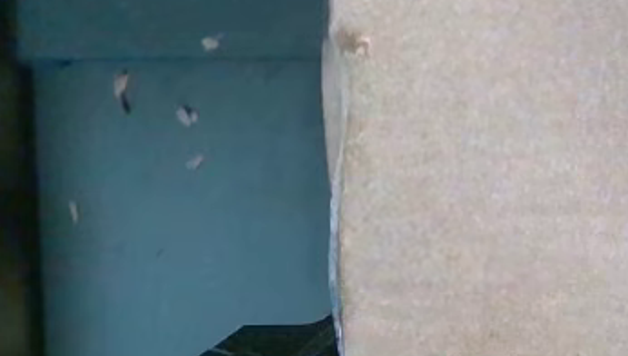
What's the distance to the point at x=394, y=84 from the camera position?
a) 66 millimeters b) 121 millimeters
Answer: b)
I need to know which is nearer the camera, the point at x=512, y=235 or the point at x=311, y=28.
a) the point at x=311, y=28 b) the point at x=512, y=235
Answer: b)
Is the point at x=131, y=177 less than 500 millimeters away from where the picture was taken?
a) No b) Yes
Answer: b)
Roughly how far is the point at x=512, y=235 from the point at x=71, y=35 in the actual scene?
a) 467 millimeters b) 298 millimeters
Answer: b)
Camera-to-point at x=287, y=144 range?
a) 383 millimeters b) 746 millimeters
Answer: a)
